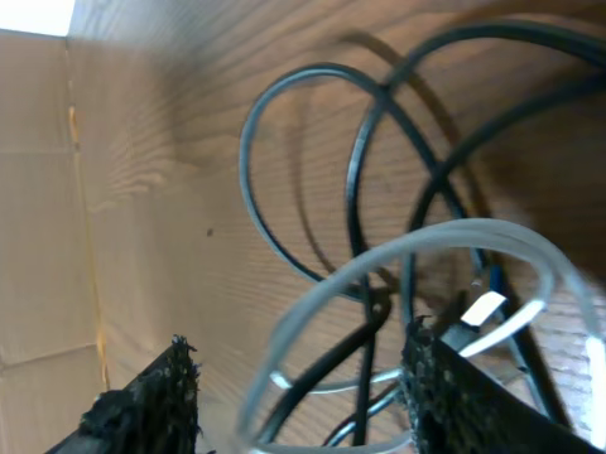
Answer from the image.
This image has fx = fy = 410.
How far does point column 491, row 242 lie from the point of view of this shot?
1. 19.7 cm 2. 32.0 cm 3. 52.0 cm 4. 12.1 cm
4
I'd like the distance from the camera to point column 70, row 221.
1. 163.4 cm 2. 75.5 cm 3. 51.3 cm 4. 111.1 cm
2
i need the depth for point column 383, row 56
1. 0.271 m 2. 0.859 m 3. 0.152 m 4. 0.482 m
3
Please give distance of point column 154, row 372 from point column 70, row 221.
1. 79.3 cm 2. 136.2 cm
1
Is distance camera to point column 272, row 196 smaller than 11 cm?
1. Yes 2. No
2
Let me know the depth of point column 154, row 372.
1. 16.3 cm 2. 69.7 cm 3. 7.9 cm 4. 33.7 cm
3
